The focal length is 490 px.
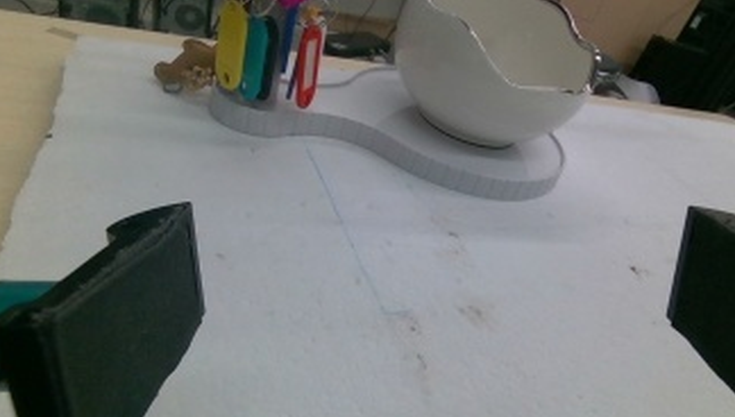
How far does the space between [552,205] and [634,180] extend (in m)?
0.12

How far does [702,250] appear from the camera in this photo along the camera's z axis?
0.271ft

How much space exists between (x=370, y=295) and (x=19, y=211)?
0.15 metres

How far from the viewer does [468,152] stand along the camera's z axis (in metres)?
0.32

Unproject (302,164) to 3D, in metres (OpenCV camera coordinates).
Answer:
(-0.037, -0.025, 0.281)

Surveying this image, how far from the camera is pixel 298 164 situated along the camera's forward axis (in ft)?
0.92

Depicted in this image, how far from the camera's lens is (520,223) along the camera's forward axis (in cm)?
29.2

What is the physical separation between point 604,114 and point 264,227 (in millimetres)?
433

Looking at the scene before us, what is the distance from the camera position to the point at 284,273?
211mm

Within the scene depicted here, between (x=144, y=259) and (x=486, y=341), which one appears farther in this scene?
(x=486, y=341)

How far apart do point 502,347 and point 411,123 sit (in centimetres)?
17.2

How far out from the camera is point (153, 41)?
16.14 inches

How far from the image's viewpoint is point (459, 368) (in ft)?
0.64

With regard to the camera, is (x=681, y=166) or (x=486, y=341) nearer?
(x=486, y=341)

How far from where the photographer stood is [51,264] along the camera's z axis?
0.605 ft

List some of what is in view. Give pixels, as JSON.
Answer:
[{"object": "glossy white eggshell-shaped bowl", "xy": [495, 62]}]

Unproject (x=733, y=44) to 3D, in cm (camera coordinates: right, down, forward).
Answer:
(96.2, -43.2, 123.7)

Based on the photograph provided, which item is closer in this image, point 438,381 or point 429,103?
point 438,381
